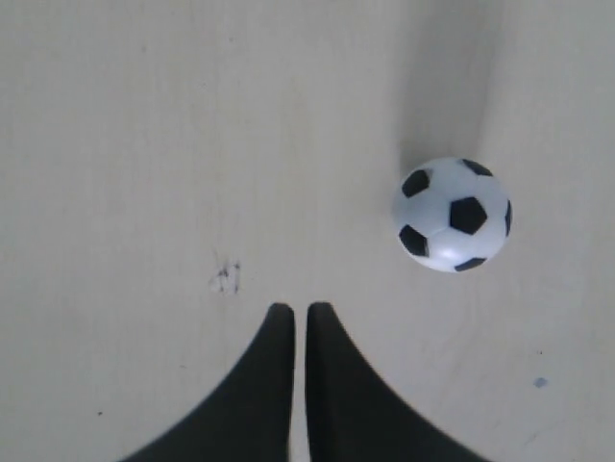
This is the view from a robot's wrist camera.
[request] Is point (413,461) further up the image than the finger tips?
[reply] No.
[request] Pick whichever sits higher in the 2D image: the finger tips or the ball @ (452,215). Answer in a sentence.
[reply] In the 2D image, the ball @ (452,215) appears higher than the finger tips.
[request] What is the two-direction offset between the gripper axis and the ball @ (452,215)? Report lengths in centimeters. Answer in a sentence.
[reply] It's 4.2 cm to the right and 2.4 cm up in the gripper's frame.
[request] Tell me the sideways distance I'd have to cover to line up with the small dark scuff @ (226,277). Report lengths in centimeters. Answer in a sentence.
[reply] Taken left-right from the claw, the small dark scuff @ (226,277) is located 2.7 cm to the left.
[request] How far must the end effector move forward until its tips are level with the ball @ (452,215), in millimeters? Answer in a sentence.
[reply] The remaining forward travel before the fingers are even with the ball @ (452,215) is 23 mm.
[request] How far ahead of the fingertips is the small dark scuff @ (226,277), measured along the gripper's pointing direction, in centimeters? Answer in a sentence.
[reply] Ignoring sideways offset, the small dark scuff @ (226,277) is ahead of the fingertips along the tool axis by 4.9 cm.
